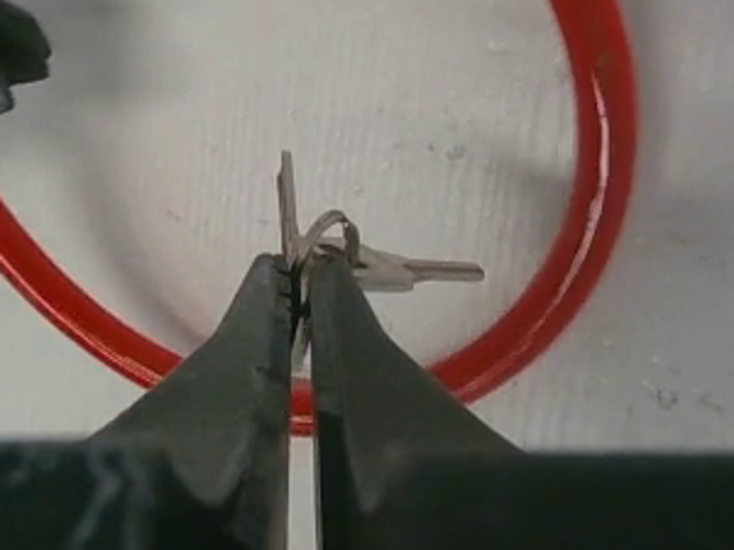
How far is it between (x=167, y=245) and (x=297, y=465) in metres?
0.186

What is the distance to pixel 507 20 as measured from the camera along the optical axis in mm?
229

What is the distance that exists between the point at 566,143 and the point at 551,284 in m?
0.034

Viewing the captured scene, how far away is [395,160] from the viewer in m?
0.245

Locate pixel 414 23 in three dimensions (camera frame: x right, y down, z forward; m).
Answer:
(0.012, -0.064, 0.238)

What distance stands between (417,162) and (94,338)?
9.9cm

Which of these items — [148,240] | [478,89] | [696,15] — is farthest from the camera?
[148,240]

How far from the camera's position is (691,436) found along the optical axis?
227mm

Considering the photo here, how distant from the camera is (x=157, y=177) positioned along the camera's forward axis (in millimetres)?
274

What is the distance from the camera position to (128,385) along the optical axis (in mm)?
287

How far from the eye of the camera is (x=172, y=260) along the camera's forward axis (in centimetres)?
27.5

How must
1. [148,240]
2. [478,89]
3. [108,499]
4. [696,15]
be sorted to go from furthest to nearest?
1. [148,240]
2. [478,89]
3. [696,15]
4. [108,499]

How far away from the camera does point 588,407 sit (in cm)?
23.5

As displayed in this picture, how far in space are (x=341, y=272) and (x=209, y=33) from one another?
0.150 meters

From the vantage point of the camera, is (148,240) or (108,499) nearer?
(108,499)

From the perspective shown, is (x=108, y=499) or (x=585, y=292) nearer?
(x=108, y=499)

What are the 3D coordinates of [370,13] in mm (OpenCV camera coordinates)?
(1, -68, 242)

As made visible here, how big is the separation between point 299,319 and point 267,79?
0.147 meters

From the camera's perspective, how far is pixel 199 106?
0.265m

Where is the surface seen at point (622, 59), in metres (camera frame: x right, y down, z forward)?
(0.055, -0.047, 0.204)

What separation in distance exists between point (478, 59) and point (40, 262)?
127 mm

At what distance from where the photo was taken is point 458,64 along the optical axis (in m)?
0.235
